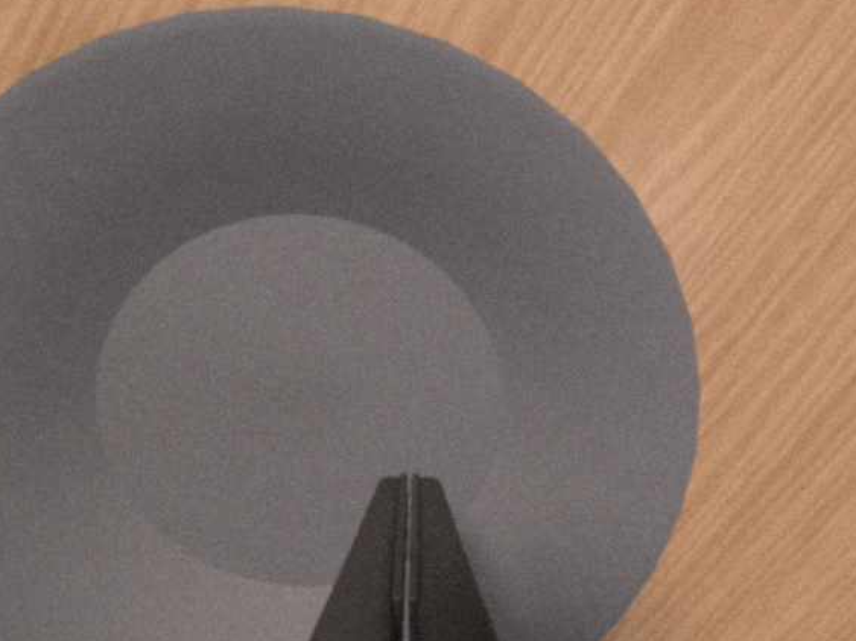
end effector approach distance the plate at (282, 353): 3.2 centimetres
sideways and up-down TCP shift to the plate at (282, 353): 2.7 centimetres to the left; 1.1 centimetres up
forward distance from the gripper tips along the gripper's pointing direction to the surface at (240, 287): 3.2 centimetres
